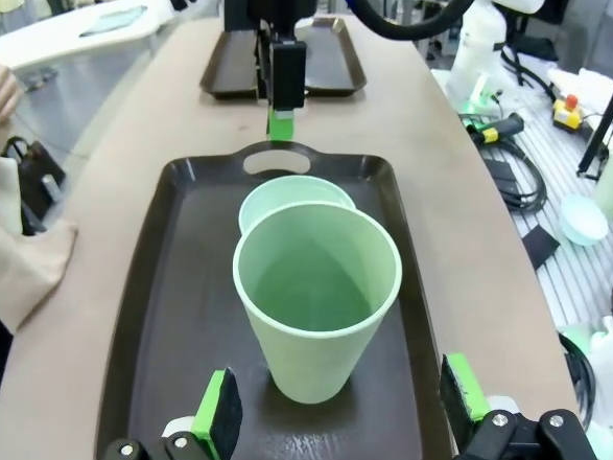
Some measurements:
[request] Quick one: depth of the point at <156, 175>?
(a) 48.6 cm (b) 28.7 cm
[reply] a
[request] How far does the tumbler at <316, 295> lie from the point of view of this shot?
(a) 49.6 cm (b) 16.1 cm (c) 9.2 cm (d) 28.3 cm
[reply] d
[request] which one is more distant the point at <345, 280> or the point at <259, 100>
(a) the point at <259, 100> (b) the point at <345, 280>
[reply] a
[request] Out of the point at <78, 125> and the point at <556, 199>, which is closer in?
(a) the point at <556, 199> (b) the point at <78, 125>
[reply] a
